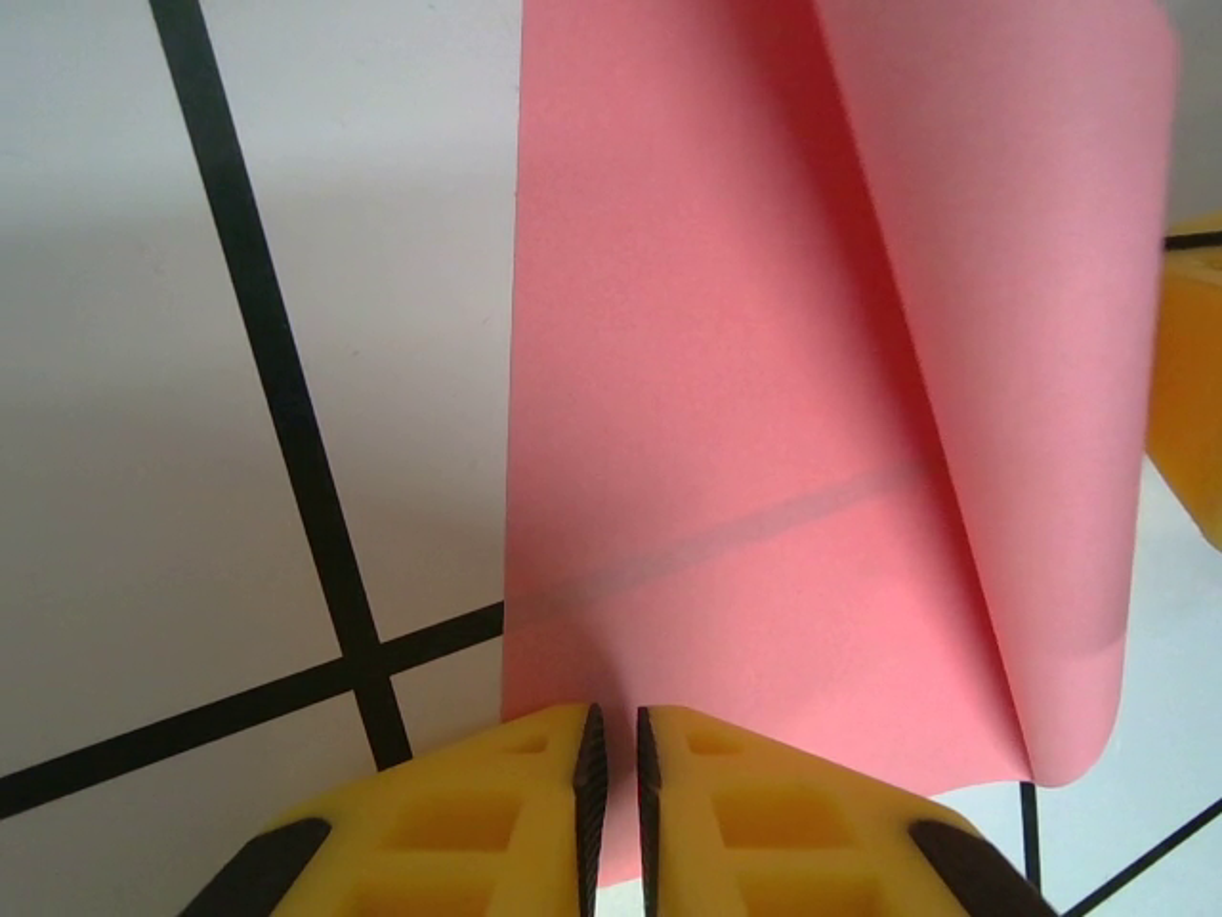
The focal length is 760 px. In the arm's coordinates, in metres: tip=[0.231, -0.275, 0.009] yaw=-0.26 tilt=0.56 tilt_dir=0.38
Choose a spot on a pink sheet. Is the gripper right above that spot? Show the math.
Pink sheet: pixel (833, 363)
Going straight down, the gripper lands at: (609, 729)
Error right in the image ≈ 0.031 m
Error up in the image ≈ 0.046 m
Image right, in the arm's axes = (cos(yaw), sin(yaw)) = (cos(-0.26), sin(-0.26)) = (0.966, -0.257)
Image up, in the arm's axes = (-sin(yaw), cos(yaw)) = (0.257, 0.966)
Move = error right * image right + error up * image up = 0.031 * (0.966, -0.257) + 0.046 * (0.257, 0.966) = (0.042, 0.036) m
Target = tip + move = (0.231, -0.275) + (0.042, 0.036) = (0.273, -0.239) m
Length of the move = sqrt(0.042^2 + 0.036^2) = 0.055 m
Lined up (within 0.02 m)? 0.055 >= 0.02, so no
